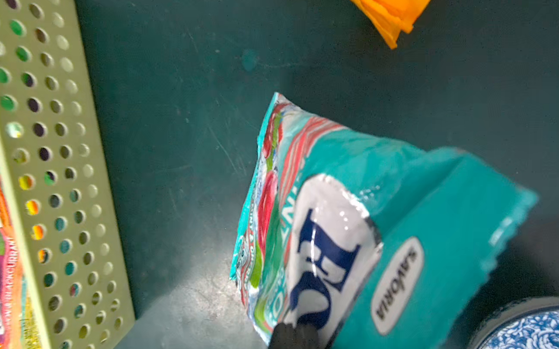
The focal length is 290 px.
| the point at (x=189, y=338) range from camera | 10 in |
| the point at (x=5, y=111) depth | 7 in |
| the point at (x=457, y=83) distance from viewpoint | 8 in |
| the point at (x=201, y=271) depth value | 10 in |
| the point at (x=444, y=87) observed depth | 8 in |
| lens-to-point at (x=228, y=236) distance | 10 in |
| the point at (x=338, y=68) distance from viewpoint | 8 in |
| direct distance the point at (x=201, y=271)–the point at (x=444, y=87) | 9 in |
